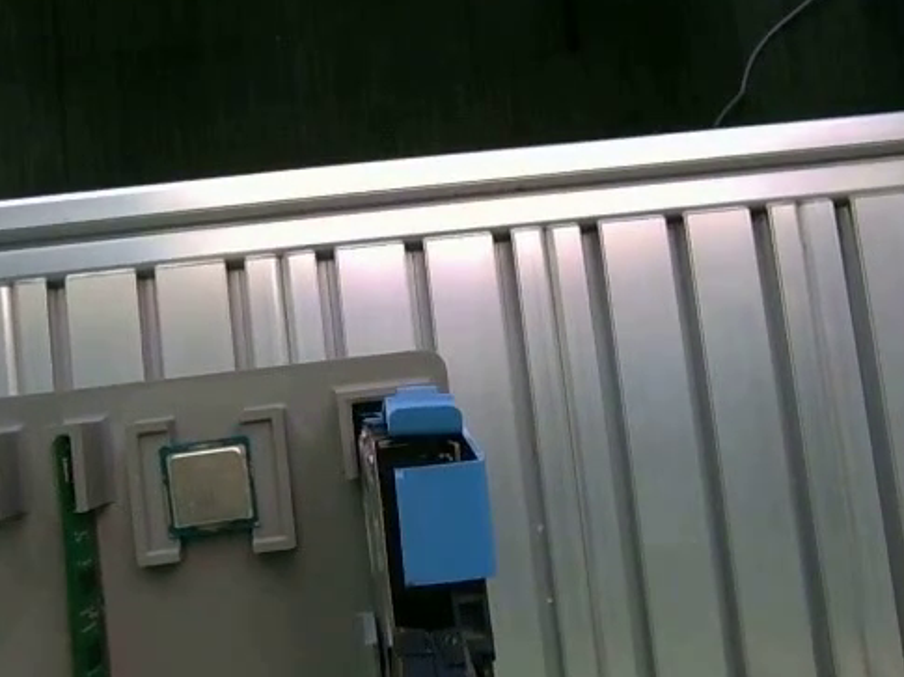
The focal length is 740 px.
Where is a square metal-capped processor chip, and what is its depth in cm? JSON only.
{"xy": [207, 474], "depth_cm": 29.7}
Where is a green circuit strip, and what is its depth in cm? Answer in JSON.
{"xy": [79, 539], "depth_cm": 29.1}
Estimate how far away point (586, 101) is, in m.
1.140
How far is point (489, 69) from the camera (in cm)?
114.1
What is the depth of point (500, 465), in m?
0.321
